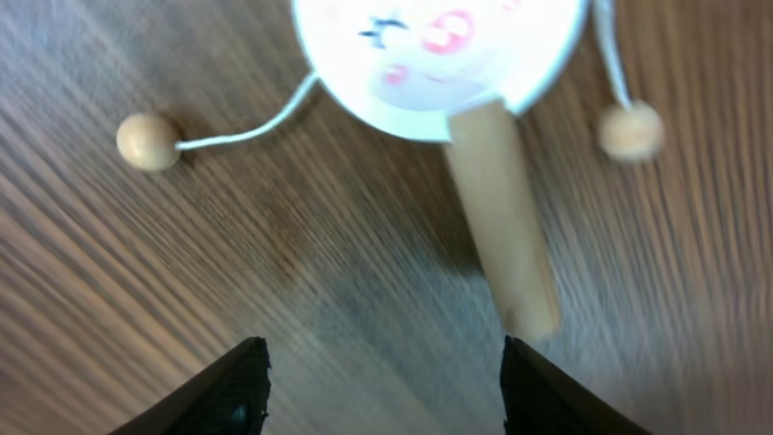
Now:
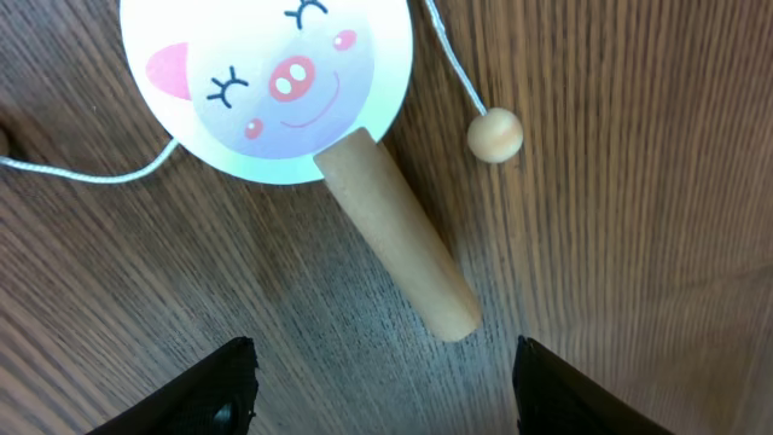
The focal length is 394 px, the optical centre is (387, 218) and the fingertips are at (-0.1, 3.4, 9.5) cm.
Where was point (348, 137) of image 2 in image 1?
[485, 103]
